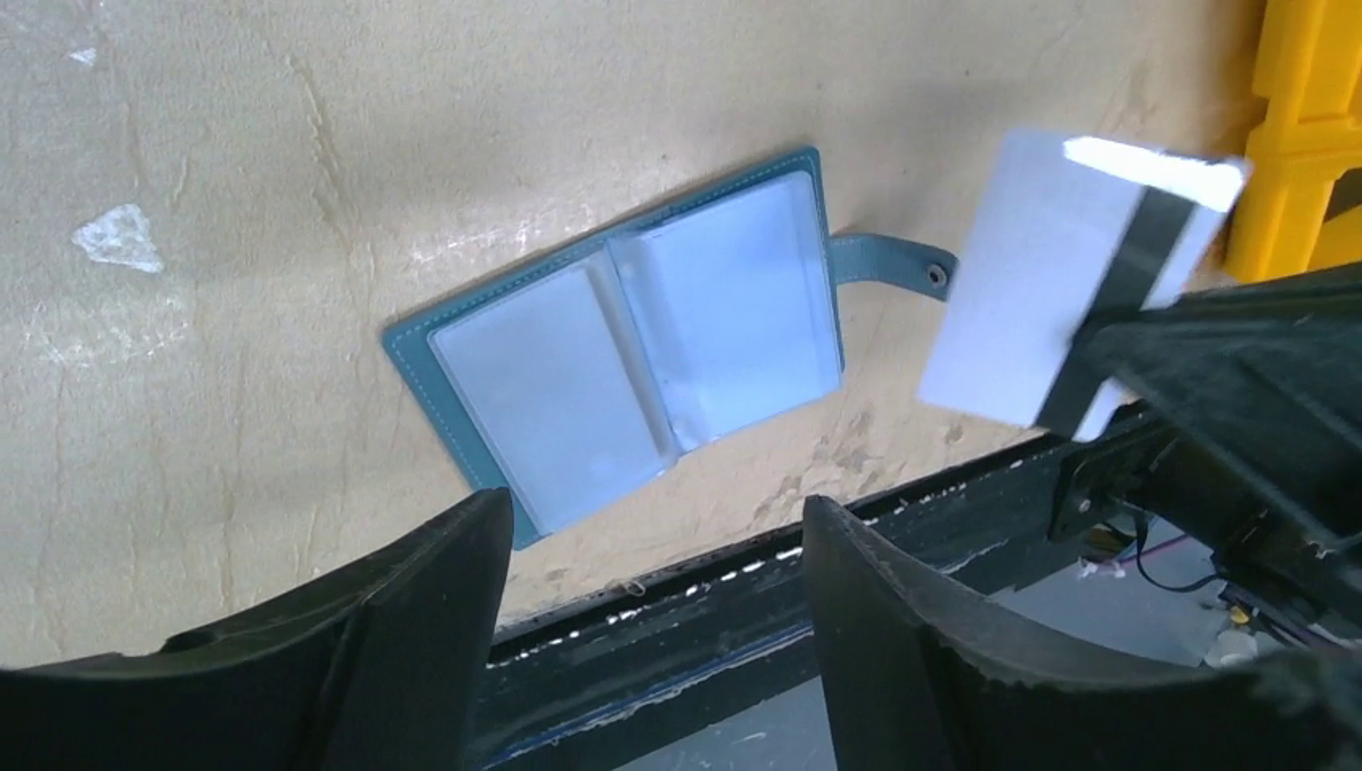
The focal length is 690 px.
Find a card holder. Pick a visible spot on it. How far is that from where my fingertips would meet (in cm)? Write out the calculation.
Where the fingertips would meet: at (654, 505), depth ≈ 14.8 cm
Card holder: at (654, 338), depth ≈ 24.5 cm
Forward = object depth - fingertip depth = 24.5 - 14.8 = 9.7 cm
Right of the fingertips ≈ -0.5 cm
Down from the fingertips ≈ -4.3 cm
Straight-line distance = √(forward² + right² + down²) = √(9.7² + (-0.5)² + (-4.3)²) = 10.6 cm
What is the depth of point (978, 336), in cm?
19.7
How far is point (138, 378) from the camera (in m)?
0.186
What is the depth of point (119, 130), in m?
0.160
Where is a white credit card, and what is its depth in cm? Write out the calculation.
Position in the image: (1099, 217)
Opposite edges: (1024, 424), (1130, 147)
Size in pixels = √((1130 - 1024)² + (424 - 147)²) = 297 px
Real size ≈ 7.9 cm
Distance = focal length · real size / size in pixels = 690 · 7.9 / 297 = 18.4 cm
